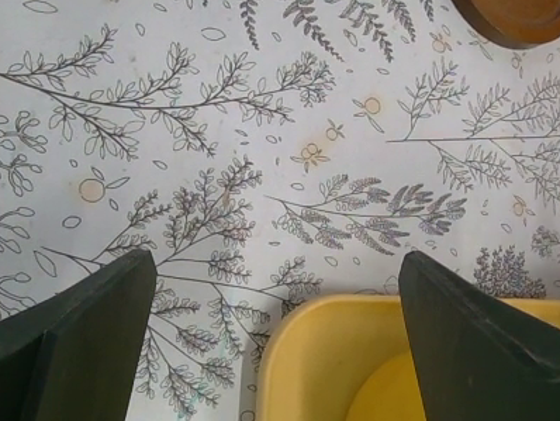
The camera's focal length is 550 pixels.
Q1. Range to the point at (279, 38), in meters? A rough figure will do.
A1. 0.24 meters

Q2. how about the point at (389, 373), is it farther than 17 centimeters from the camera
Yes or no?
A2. Yes

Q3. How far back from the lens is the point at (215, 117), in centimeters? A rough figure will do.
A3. 23 centimeters

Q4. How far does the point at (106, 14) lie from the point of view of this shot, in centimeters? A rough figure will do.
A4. 21 centimeters

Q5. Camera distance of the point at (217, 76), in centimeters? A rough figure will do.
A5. 23 centimeters

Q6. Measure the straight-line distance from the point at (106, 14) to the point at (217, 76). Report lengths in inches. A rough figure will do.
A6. 2 inches

